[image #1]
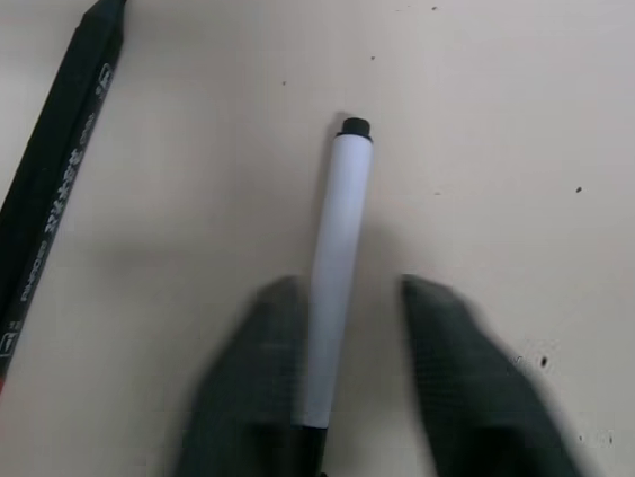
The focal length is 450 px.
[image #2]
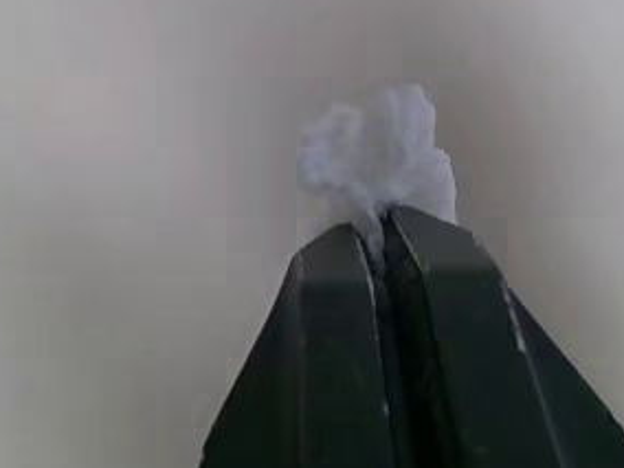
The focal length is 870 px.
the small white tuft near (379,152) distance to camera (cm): 9.9
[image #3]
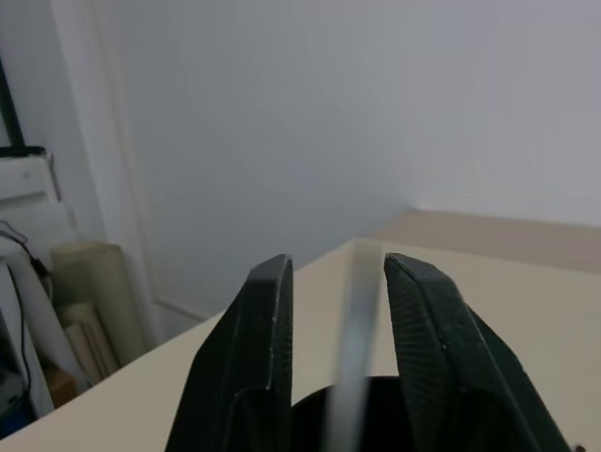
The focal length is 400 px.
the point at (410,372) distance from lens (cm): 7.8
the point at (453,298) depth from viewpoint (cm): 7.2
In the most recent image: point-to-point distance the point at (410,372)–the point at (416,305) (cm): 1.4
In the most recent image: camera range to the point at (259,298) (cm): 7.4
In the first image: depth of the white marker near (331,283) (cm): 9.9
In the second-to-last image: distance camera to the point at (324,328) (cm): 7.1
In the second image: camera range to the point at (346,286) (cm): 7.6
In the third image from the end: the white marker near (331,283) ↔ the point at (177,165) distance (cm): 4.7
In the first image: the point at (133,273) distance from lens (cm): 10.0
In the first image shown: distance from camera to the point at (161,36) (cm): 11.3
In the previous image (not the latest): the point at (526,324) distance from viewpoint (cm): 7.2
